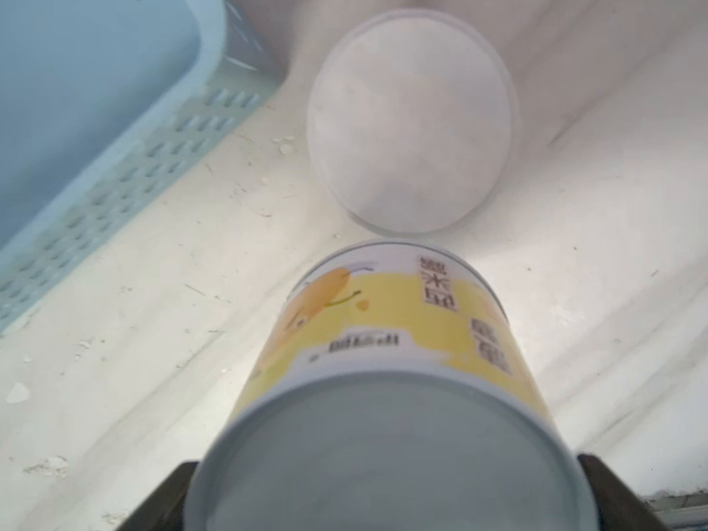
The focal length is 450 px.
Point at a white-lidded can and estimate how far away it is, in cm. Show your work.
Location: (410, 124)
Opposite edges: (334, 198), (489, 44)
Apparent size = sqrt((489 - 334)**2 + (198 - 44)**2) = 218 px
Real size ~ 6.4 cm
Distance = focal length * real size / apparent size = 450 * 6.4 / 218 = 13.2 cm
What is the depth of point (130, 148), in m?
0.139
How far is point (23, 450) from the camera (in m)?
0.269
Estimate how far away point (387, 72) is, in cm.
13.5
